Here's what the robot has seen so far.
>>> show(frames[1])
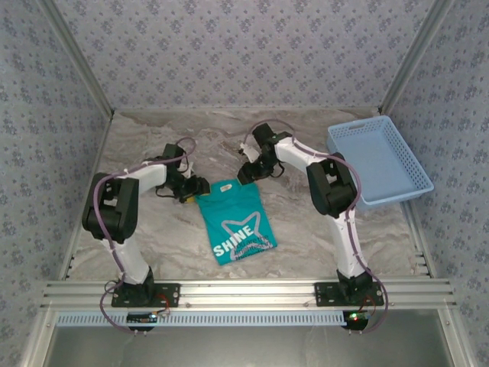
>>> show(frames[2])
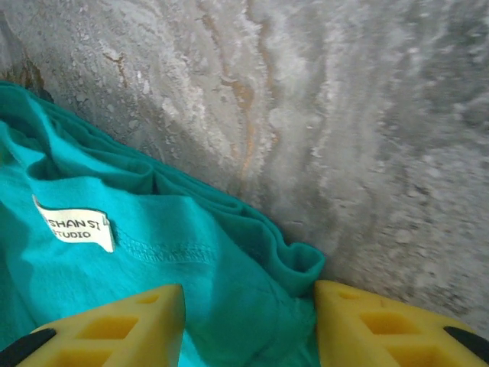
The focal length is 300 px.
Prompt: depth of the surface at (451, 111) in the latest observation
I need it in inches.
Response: 2.9 inches

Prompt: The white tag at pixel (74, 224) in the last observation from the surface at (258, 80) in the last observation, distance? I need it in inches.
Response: 3.4 inches

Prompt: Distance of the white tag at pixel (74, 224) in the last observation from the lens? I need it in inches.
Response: 4.4 inches

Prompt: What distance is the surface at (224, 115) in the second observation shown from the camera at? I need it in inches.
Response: 4.1 inches

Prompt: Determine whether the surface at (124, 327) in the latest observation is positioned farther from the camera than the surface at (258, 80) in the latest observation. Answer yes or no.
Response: No

